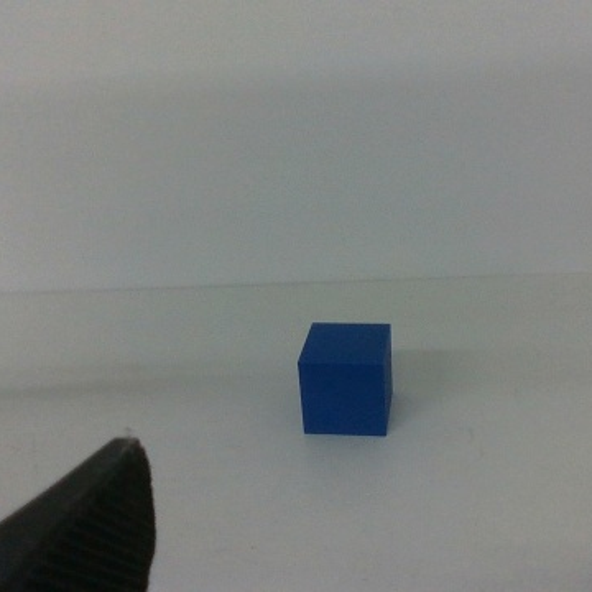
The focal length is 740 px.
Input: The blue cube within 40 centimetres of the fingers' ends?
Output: yes
